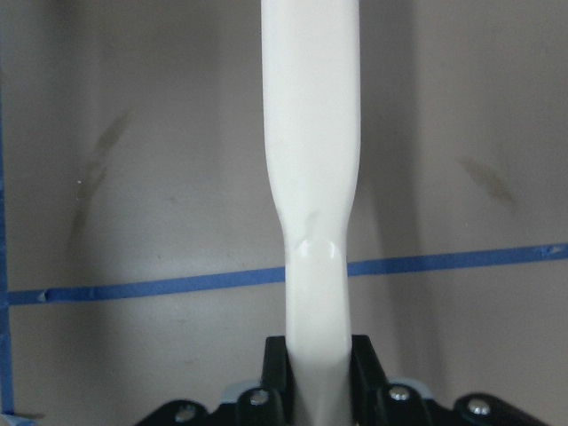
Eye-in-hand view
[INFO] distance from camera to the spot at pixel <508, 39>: 27.8 centimetres
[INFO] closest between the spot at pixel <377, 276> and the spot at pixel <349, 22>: The spot at pixel <349, 22>
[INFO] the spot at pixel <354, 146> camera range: 16.3 centimetres
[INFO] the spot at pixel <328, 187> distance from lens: 15.9 centimetres
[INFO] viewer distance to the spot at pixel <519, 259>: 26.9 centimetres
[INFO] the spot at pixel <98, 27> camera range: 30.3 centimetres
